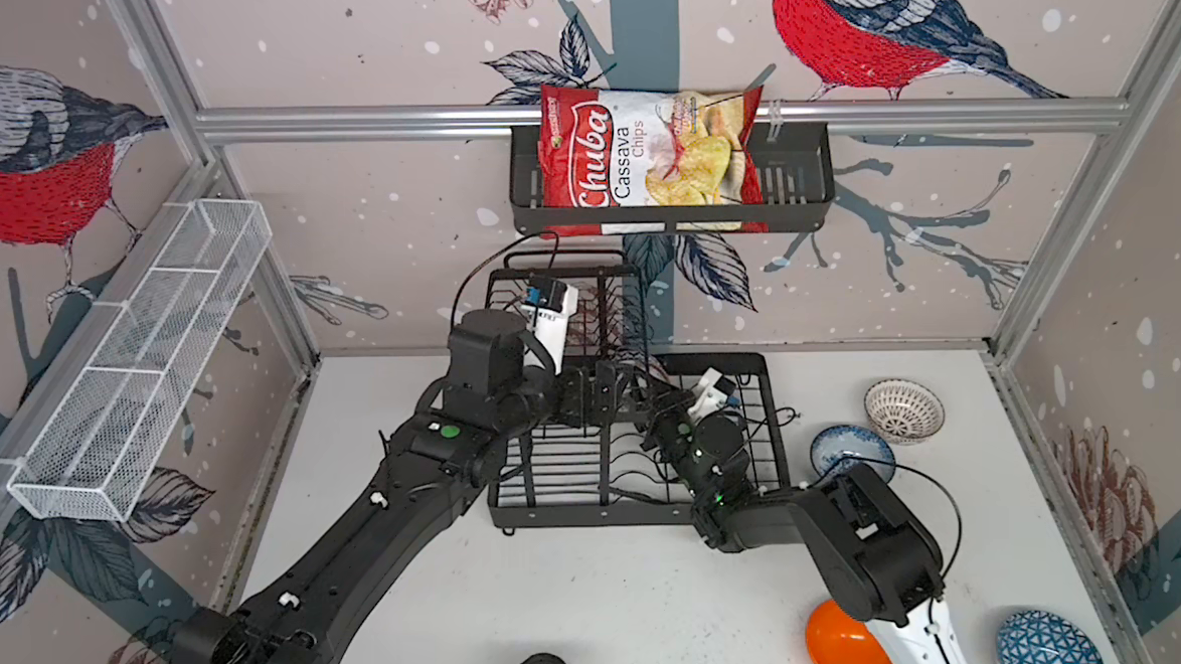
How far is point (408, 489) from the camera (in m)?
0.55
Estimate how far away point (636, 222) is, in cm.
92.8
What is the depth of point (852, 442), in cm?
106.8
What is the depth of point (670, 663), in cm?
89.3
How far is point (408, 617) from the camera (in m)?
0.94
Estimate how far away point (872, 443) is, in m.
1.06
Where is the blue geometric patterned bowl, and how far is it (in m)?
(1038, 651), 0.888 m
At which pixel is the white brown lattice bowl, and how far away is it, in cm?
(905, 411), 113.4 cm
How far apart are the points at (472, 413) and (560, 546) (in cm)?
41.9
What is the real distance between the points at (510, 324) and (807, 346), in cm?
77.9
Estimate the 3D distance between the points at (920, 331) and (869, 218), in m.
0.26
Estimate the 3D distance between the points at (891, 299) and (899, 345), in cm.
9.9
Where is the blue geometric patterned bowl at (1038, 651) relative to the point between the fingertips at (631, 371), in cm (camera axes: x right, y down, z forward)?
49.2, 34.7, -13.3
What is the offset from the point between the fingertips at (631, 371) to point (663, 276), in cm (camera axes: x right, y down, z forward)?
5.6, -16.6, 17.7
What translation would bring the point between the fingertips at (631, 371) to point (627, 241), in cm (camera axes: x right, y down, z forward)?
-0.4, -21.2, 13.3
